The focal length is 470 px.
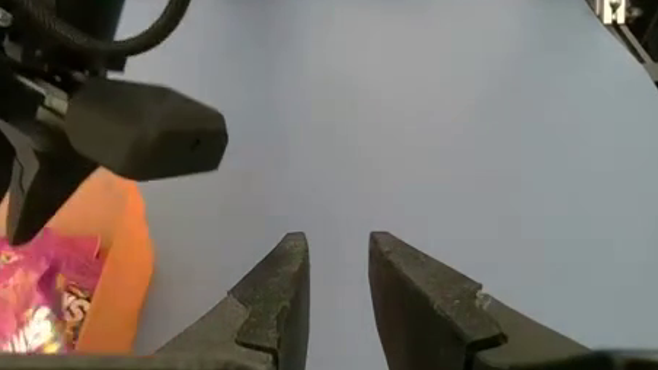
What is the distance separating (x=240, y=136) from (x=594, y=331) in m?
0.27

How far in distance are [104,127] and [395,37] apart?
1.185 ft

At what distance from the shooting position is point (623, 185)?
13.28 inches

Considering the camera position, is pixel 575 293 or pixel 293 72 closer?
pixel 575 293

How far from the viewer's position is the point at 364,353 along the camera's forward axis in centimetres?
26.1

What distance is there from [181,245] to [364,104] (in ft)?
0.63

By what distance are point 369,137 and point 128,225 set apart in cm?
19.7

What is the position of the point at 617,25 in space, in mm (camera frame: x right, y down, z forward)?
(279, -155, 477)

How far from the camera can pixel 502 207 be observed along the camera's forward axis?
0.33m

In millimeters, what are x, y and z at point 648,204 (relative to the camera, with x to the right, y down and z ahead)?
(209, 13, 326)

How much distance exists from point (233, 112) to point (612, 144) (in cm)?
29.3

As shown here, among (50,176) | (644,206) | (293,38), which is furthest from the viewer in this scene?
(293,38)

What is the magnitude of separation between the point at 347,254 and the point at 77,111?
0.613ft

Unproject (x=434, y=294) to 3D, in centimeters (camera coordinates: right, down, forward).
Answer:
(1.6, 1.7, 7.5)

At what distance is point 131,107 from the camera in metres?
0.16

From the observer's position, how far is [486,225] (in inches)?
12.45

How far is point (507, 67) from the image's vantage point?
0.43 metres

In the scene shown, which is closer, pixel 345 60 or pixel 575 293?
pixel 575 293

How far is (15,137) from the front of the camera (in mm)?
190

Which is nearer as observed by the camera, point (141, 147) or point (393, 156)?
point (141, 147)

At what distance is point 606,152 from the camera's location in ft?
1.18

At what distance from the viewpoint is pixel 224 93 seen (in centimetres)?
41.3

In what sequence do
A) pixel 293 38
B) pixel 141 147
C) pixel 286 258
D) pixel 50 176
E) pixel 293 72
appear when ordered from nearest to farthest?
pixel 286 258, pixel 141 147, pixel 50 176, pixel 293 72, pixel 293 38
